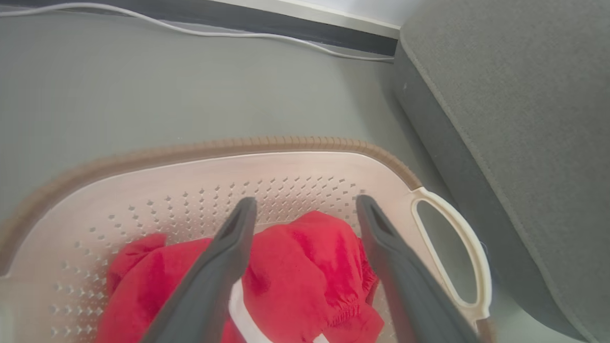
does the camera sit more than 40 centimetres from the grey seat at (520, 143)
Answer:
no
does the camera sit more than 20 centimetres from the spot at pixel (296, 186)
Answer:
yes
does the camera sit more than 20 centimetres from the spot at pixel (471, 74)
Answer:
yes
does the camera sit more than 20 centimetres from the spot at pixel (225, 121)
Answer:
yes
